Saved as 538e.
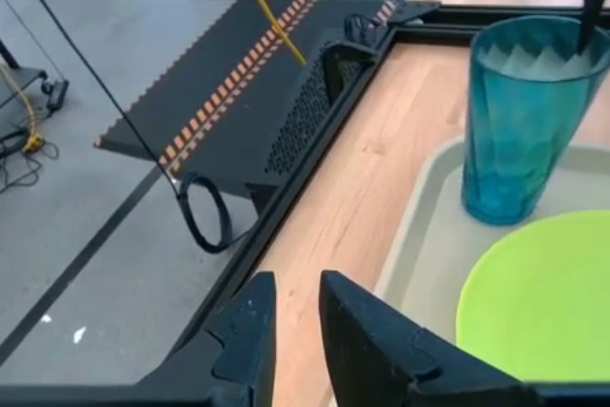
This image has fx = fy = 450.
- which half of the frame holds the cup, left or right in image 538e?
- right
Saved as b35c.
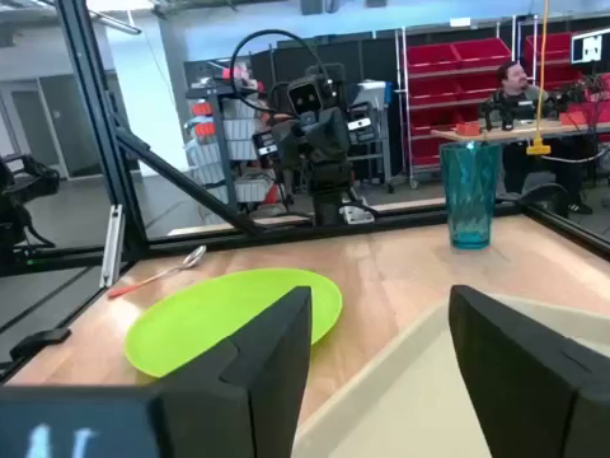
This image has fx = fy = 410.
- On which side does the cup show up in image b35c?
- right
